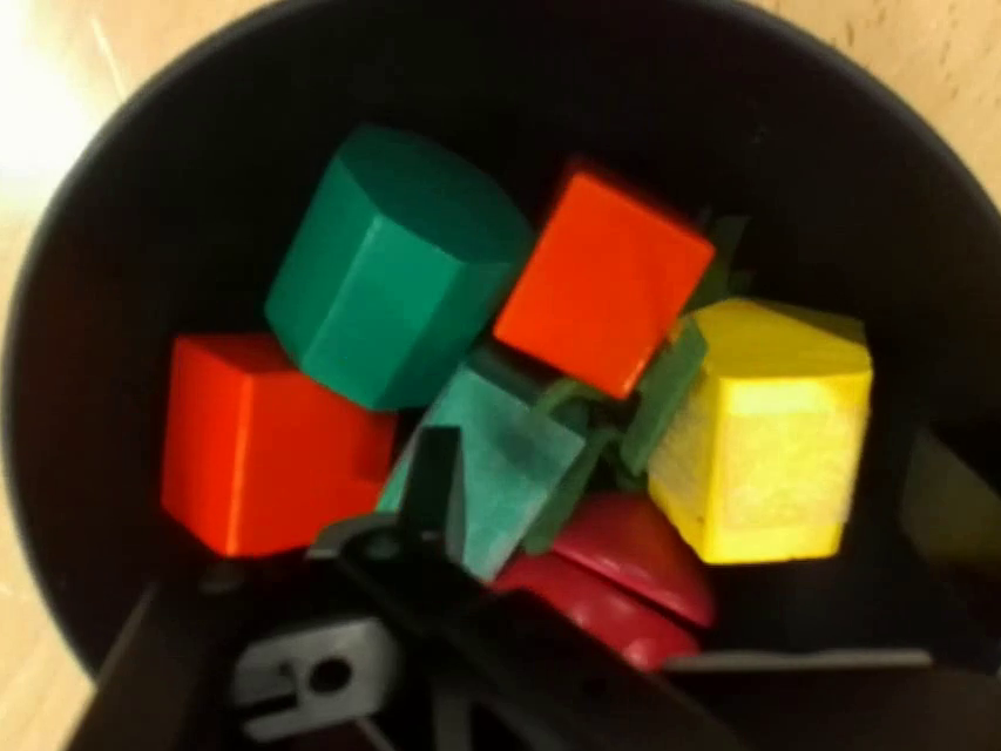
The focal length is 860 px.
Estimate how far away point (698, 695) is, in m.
0.091
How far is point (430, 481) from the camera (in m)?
0.134
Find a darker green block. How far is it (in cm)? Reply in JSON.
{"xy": [391, 269], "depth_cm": 14.5}
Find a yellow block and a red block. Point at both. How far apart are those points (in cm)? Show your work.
Yellow block: pixel (770, 458), depth ≈ 15.2 cm
Red block: pixel (271, 458), depth ≈ 15.9 cm
Offset in the image plane ≈ 9.0 cm
Depth offset = 15.9 − 15.2 = 0.7 cm
Straight-line distance = √(offset in the image plane² + depth offset²) = √(9.0² + 0.7²) = 9.0 cm
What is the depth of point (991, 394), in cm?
13.9
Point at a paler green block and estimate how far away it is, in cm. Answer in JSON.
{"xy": [508, 471], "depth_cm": 16.3}
